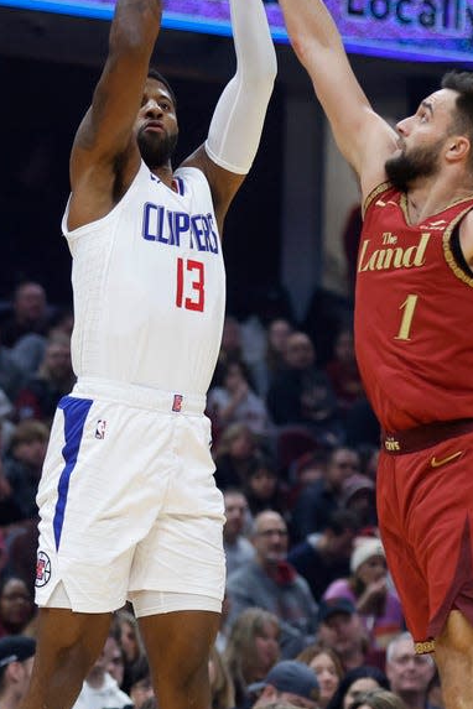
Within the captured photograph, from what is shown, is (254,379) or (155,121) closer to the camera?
(155,121)

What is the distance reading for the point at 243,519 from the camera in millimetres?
25878

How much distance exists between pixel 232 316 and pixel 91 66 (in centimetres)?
370

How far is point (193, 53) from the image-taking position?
3876 cm

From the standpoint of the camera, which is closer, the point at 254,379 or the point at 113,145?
the point at 113,145

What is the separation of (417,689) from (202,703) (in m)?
8.21

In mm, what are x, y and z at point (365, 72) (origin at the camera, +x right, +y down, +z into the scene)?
(1309, -2855, 40831)

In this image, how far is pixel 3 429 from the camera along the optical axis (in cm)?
2788

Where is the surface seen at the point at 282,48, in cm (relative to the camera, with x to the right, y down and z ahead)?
(43, -286, 3778)

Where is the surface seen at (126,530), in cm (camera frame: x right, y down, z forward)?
(-31, 50, 1155)

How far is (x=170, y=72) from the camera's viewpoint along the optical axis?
40202mm

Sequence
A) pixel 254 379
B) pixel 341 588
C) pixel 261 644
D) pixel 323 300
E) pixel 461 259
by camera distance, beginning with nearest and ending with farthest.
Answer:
pixel 461 259, pixel 261 644, pixel 341 588, pixel 254 379, pixel 323 300

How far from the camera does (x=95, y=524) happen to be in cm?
1151

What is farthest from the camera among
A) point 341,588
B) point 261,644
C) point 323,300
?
point 323,300

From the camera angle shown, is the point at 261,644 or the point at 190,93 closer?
the point at 261,644

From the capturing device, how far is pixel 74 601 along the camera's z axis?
11.4 m

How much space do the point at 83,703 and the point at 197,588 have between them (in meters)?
7.27

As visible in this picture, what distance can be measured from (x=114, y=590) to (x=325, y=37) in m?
2.28

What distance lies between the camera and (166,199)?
12.0m

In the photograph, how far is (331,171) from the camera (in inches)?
1754

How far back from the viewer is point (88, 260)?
11809mm

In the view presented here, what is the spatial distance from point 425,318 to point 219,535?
1080mm

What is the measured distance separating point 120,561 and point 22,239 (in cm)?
3022
